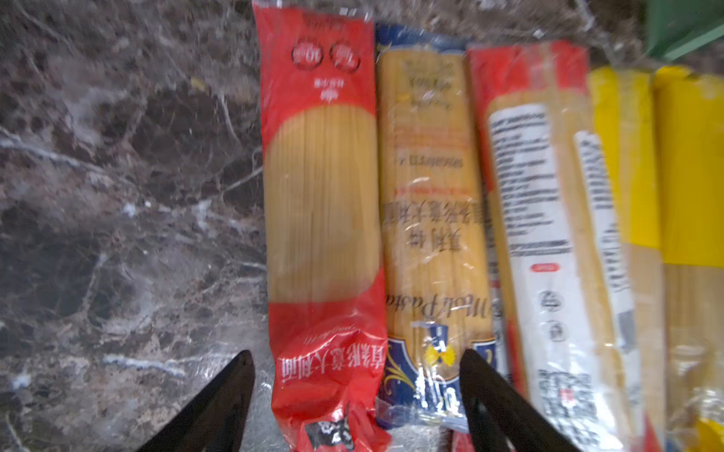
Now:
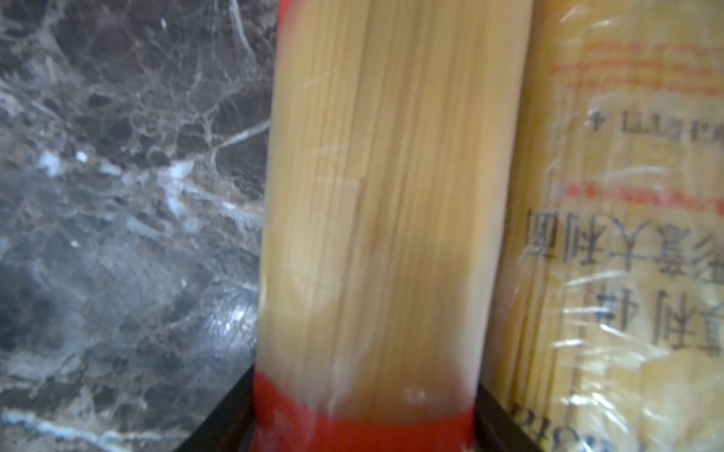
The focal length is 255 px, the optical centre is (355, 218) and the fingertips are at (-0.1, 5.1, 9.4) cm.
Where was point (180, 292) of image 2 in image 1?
[207, 272]
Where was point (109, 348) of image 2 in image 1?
[168, 309]
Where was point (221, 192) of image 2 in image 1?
[227, 214]
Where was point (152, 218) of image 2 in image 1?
[189, 233]
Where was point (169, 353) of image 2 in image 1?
[203, 307]
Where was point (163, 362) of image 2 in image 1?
[200, 313]
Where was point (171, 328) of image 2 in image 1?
[203, 293]
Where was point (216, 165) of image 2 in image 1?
[223, 200]
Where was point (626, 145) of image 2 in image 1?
[413, 170]
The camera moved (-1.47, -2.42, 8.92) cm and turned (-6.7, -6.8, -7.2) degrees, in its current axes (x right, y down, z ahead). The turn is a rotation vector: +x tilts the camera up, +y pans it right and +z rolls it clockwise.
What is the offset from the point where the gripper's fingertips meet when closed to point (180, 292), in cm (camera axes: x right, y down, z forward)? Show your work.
Same point in image 1: (207, 272)
Lens distortion: small
Without the rotation = (207, 272) rotated by (6.7, 6.8, 7.2) degrees = (243, 224)
Parallax in y = 224 - 292 = -68 px
Pixels from centre = 224 - 218 = 6 px
Depth = (focal length * move down - pixels from centre * move ahead) / parallax = (255 * (-2.42) - 6 * 8.92) / (-68) = (-617.1 - 53.52) / (-68) = -670.62 / (-68) = 9.9 cm
Right of the camera: about -6.8 cm
Down from the camera: about 2.7 cm
From the fingertips = (right, down, depth) - fingertips = (-6.8, 2.7, 9.9) - (-0.1, 5.1, 9.4) = (-6.7, -2.4, 0.5) cm
Between the fingers? no
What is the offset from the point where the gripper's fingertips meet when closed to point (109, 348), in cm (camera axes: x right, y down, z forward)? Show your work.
Same point in image 1: (168, 309)
Lens distortion: small
Without the rotation = (168, 309) rotated by (6.7, 6.8, 7.2) degrees = (208, 252)
Parallax in x = 208 - 109 = 99 px
Pixels from centre = 208 - 355 = -147 px
Depth = (focal length * move right - pixels from centre * move ahead) / parallax = (255 * (-1.47) - (-147) * 8.92) / 99 = (-374.85 - (-1311.24)) / 99 = 936.39 / 99 = 9.5 cm
Right of the camera: about -9.2 cm
Down from the camera: about 4.5 cm
From the fingertips = (right, down, depth) - fingertips = (-9.2, 4.5, 9.5) - (-0.1, 5.1, 9.4) = (-9.1, -0.6, 0.1) cm
Between the fingers? no
